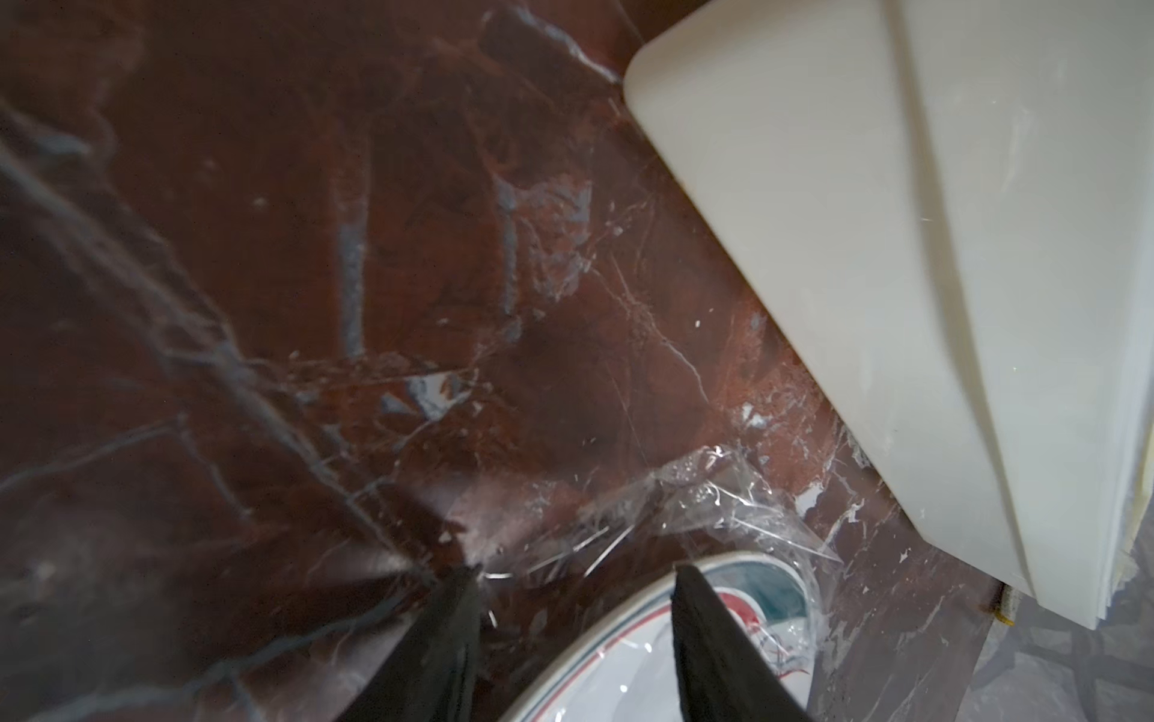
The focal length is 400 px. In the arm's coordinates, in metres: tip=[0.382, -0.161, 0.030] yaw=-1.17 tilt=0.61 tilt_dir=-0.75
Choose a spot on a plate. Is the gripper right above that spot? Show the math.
Plate: pixel (630, 656)
Where the gripper would land: (541, 545)
Offset right in the image ≈ 0.024 m
Offset up in the image ≈ -0.040 m
Image right, in the arm's axes = (cos(yaw), sin(yaw)) = (cos(-1.17), sin(-1.17)) = (0.390, -0.921)
Image up, in the arm's axes = (-sin(yaw), cos(yaw)) = (0.921, 0.390)
Move = offset right × image right + offset up × image up = 0.024 × (0.390, -0.921) + (-0.040) × (0.921, 0.390) = (-0.027, -0.038) m
Goal = tip + move = (0.382, -0.161) + (-0.027, -0.038) = (0.355, -0.199) m
Length of the move = √((-0.027)² + (-0.038)²) = 0.047 m
Lined up (within 0.02 m)? 0.047 ≥ 0.02, so no
